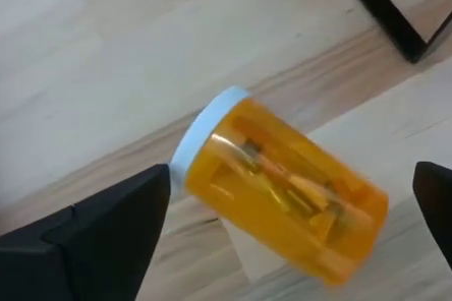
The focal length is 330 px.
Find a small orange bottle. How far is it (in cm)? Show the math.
Position in the image: (248, 164)
Edge pixels: (248, 232), (313, 144)
Apparent span = sqrt((313 - 248)^2 + (232 - 144)^2) = 109 px
Actual span: about 3.9 cm
Depth = focal length * actual span / apparent span = 330 * 3.9 / 109 = 11.8 cm
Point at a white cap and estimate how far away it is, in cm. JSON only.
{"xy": [223, 103], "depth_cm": 11.6}
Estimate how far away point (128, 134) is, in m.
0.155
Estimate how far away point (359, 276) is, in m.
0.130
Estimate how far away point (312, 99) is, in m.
0.148
